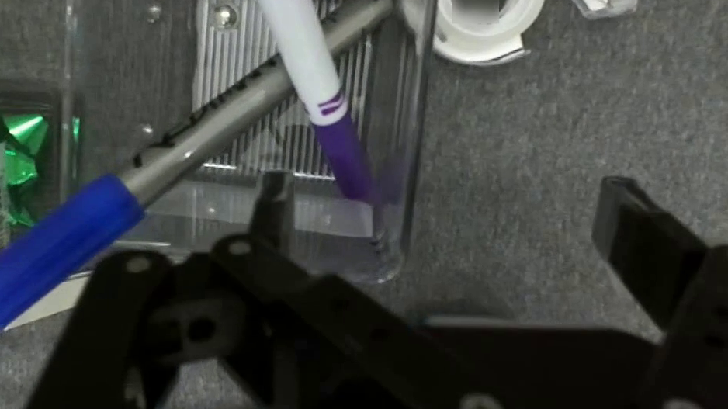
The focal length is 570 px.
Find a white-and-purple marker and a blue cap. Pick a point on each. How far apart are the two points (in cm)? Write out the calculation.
White-and-purple marker: pixel (287, 17), depth ≈ 16.3 cm
Blue cap: pixel (19, 275), depth ≈ 14.5 cm
Offset in the image plane ≈ 9.6 cm
Depth offset = 16.3 − 14.5 = 1.8 cm
Total distance = √(offset in the image plane² + depth offset²) = √(9.6² + 1.8²) = 9.8 cm
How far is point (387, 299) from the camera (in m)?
0.243
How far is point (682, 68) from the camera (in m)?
0.227
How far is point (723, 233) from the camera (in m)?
0.233
